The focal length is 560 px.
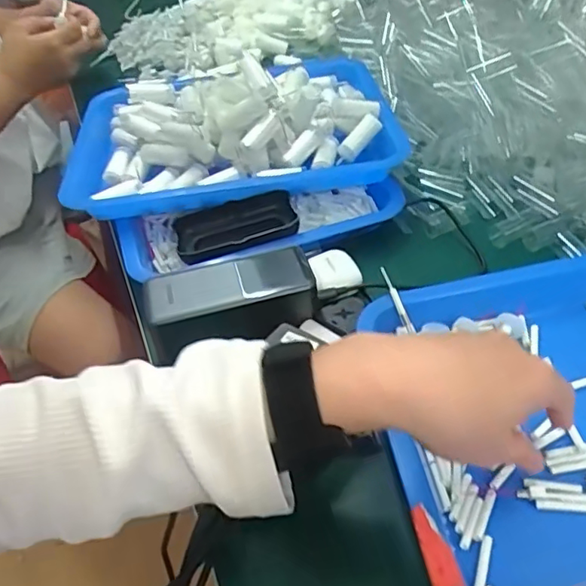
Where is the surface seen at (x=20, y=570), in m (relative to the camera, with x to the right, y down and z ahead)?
(-0.440, 0.448, 0.905)

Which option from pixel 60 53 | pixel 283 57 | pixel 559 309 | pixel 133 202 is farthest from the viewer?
pixel 283 57

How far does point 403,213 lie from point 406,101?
180 millimetres

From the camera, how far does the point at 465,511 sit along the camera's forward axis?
31.6cm

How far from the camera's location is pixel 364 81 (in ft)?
2.236

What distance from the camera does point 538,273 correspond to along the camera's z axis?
425mm

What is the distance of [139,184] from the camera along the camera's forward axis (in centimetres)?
53.0

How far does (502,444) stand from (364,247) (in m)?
0.276

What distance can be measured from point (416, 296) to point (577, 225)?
0.177 metres

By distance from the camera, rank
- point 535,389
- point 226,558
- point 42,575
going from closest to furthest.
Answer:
1. point 535,389
2. point 226,558
3. point 42,575

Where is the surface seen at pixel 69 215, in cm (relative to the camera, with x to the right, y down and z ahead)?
(-39.9, -13.9, 99.8)

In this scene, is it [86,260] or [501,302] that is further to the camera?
[86,260]

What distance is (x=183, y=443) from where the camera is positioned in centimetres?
23.9

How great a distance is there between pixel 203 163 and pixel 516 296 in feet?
1.028

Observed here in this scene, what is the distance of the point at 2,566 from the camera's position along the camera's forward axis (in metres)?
0.899

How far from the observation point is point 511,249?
50.3cm

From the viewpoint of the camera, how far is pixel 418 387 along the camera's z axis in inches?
9.67

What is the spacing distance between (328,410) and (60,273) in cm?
69.9

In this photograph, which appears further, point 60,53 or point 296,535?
point 60,53

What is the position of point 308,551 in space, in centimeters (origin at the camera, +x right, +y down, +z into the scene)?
(0.9, 15.5, 33.4)

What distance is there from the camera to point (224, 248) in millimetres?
474

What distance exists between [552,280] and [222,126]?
1.058 ft

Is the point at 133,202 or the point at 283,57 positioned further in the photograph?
the point at 283,57
